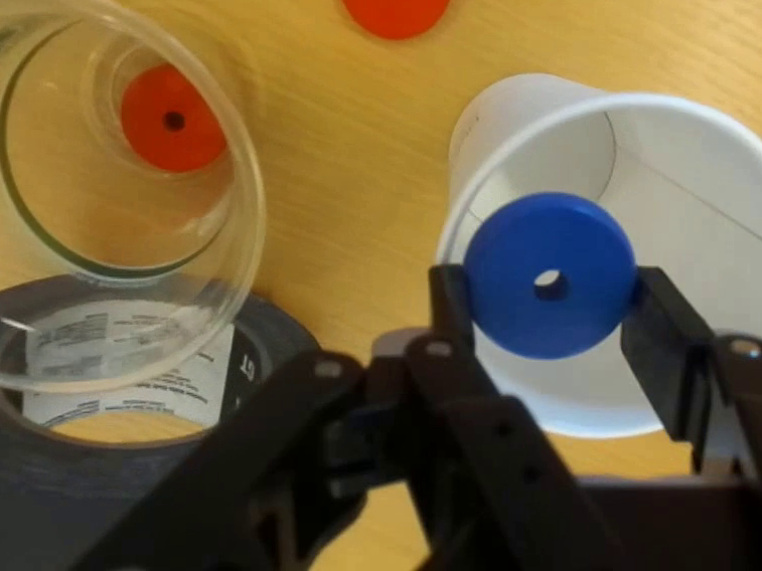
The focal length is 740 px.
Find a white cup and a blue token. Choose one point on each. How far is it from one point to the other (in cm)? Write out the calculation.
White cup: at (736, 252), depth ≈ 18.9 cm
Blue token: at (548, 252), depth ≈ 16.1 cm
Offset in the image plane ≈ 5.3 cm
Depth offset = 18.9 - 16.1 = 2.8 cm
Total distance = sqrt(offset in the image plane^2 + depth offset^2) = sqrt(5.3^2 + 2.8^2) = 6.0 cm
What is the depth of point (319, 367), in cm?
11.7
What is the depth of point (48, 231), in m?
0.275
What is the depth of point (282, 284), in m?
0.288
